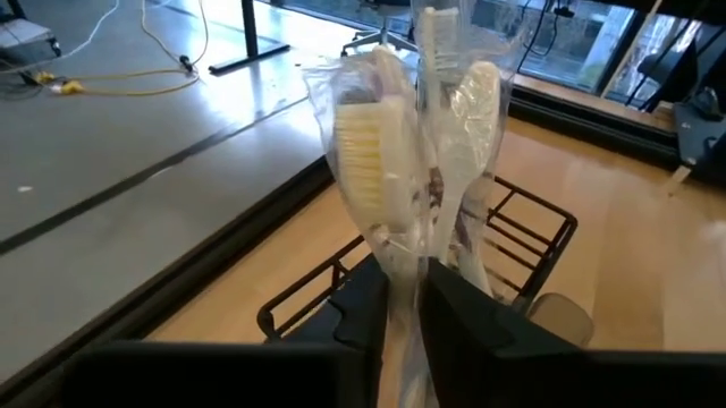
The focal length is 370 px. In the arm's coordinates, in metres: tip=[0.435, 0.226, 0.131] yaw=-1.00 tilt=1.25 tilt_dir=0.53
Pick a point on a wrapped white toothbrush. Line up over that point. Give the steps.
Wrapped white toothbrush: pixel (368, 159)
Going straight down, the gripper lands at: (400, 271)
Error right in the image ≈ -0.013 m
Error up in the image ≈ 0.011 m
Image right, in the arm's axes = (cos(yaw), sin(yaw)) = (cos(-1.00), sin(-1.00)) = (0.540, -0.841)
Image up, in the arm's axes = (-sin(yaw), cos(yaw)) = (0.841, 0.540)
Move = error right * image right + error up * image up = -0.013 * (0.540, -0.841) + 0.011 * (0.841, 0.540) = (0.002, 0.017) m
Goal = tip + move = (0.435, 0.226) + (0.002, 0.017) = (0.437, 0.243) m
Length of the move = sqrt(0.002^2 + 0.017^2) = 0.017 m
Lined up already (within 0.02 m)? 0.017 < 0.02, so yes
